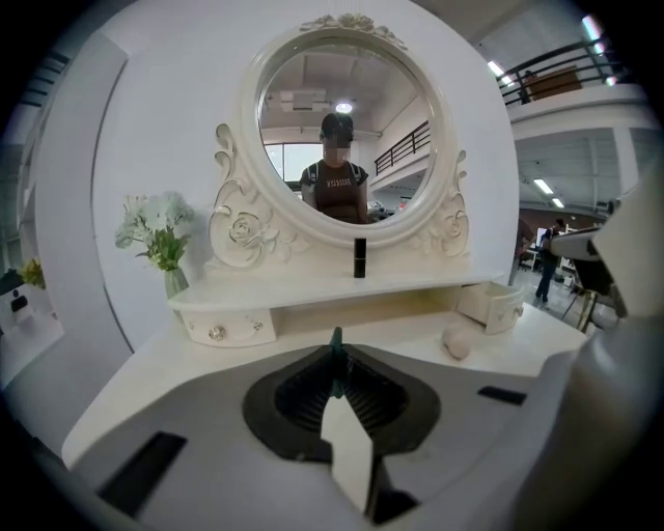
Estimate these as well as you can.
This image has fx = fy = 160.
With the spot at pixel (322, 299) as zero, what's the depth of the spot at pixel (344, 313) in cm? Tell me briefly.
10.8 cm farther.
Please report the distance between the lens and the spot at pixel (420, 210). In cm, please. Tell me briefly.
32.9 cm or so.
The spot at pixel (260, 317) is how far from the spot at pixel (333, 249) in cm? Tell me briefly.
I get 19.5 cm.
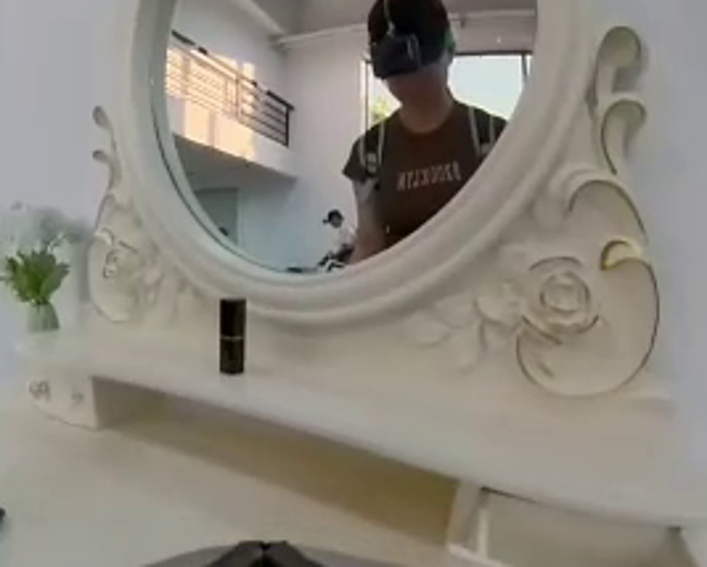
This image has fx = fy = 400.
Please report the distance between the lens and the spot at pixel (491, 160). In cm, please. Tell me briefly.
33.3 cm or so.
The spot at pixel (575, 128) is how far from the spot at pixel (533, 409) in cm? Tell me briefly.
I get 23.3 cm.
